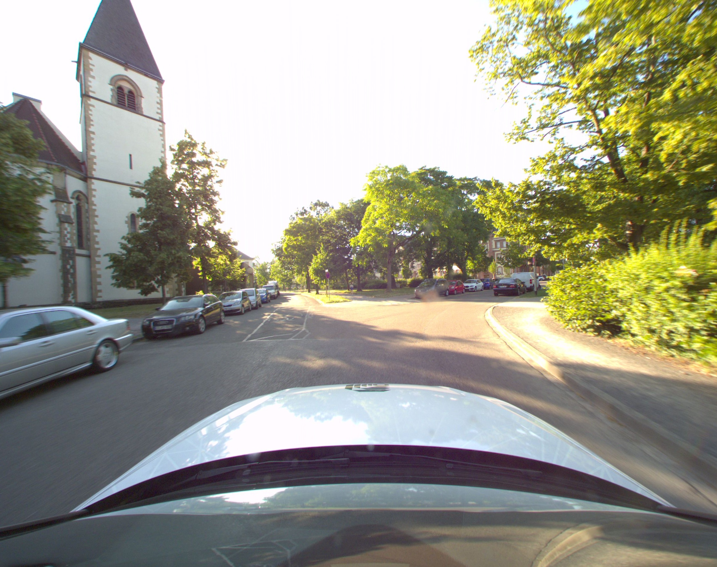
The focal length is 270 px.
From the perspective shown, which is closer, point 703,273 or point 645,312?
point 703,273

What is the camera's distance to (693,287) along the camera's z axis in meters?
3.96

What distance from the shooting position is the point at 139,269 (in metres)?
16.7

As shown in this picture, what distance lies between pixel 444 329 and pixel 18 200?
1212 cm

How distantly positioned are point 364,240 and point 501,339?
20391mm

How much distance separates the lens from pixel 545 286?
7.92m

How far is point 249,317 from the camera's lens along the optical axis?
566 inches

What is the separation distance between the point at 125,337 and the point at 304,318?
6522mm

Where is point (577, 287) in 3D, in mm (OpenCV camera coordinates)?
(5105, 131, 6394)

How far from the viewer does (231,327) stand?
10943 millimetres

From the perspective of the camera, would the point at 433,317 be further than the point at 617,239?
Yes

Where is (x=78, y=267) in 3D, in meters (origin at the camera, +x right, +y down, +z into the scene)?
(-25.45, -1.32, 23.95)

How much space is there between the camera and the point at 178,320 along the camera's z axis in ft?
29.6

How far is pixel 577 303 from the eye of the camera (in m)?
6.47

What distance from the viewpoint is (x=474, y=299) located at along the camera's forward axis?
1876 cm

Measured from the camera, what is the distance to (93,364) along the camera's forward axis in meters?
5.19

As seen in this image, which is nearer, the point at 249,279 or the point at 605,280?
the point at 605,280

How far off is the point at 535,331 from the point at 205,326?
1111cm

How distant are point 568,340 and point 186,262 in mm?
20431

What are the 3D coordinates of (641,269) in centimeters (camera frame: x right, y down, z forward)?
(482, -22, 466)

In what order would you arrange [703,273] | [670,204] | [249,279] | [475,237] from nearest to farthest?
[703,273] → [670,204] → [475,237] → [249,279]

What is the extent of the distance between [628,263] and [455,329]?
4158 mm

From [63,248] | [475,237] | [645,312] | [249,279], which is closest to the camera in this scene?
[645,312]
